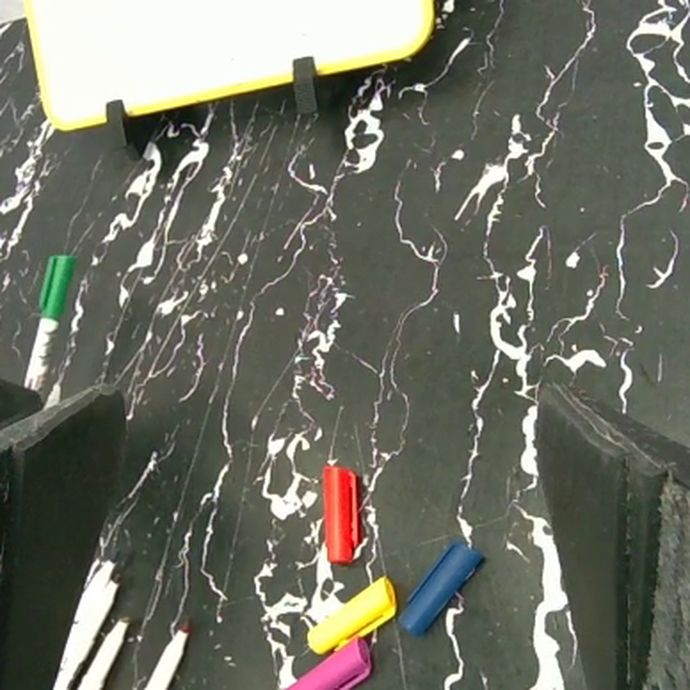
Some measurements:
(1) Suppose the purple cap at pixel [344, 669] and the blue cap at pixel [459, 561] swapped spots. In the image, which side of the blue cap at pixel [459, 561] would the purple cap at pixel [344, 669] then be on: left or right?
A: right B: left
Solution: A
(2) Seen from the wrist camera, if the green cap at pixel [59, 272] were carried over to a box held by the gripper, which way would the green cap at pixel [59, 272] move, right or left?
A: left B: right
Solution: B
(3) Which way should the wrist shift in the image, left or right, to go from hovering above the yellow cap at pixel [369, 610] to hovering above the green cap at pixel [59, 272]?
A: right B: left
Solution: B
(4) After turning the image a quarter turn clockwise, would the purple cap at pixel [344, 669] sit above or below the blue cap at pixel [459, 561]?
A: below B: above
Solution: B
